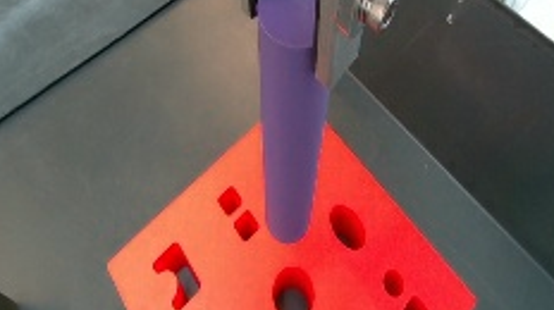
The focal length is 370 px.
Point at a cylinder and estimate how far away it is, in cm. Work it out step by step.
Position in the image: (287, 110)
Opposite edges: (260, 108), (325, 105)
Apparent span = √((325 − 260)² + (108 − 105)²) = 65 px
True span ≈ 3.0 cm
Depth = focal length × true span / apparent span = 370 × 3.0 / 65 = 17.1 cm
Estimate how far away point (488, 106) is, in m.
0.370
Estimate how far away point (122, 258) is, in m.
0.326
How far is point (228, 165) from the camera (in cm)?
37.0
